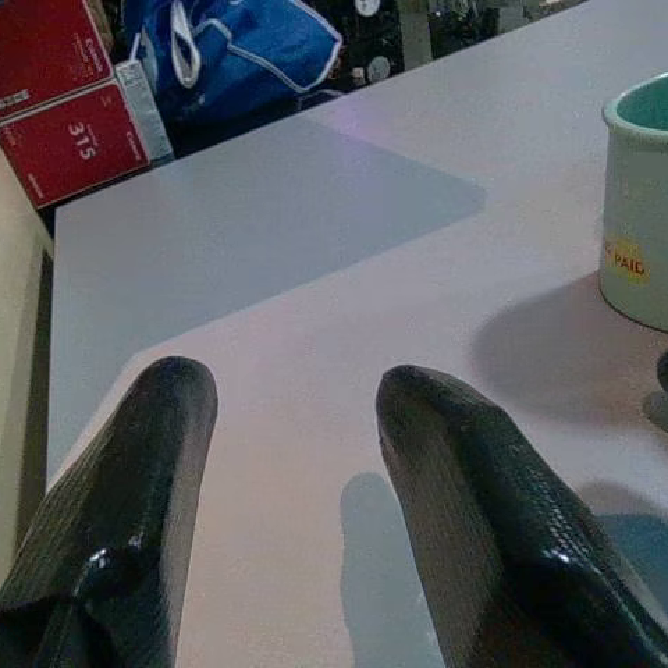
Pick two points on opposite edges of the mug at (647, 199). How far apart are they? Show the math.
Physical size ≈ 9.8 cm
Endpoints: (647, 81), (647, 324)
Apparent size = 324 - 81 = 243 px
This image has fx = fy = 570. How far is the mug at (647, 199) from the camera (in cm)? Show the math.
Distance from the camera = focal length × physical size / apparent size = 570 × 9.8 / 243 = 23.0 cm
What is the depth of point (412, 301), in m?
0.297
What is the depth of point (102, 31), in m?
0.674
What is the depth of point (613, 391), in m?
0.211
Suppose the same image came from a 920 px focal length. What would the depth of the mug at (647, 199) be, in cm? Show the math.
Distance from the camera = focal length × physical size / apparent size = 920 × 9.8 / 243 = 37.1 cm
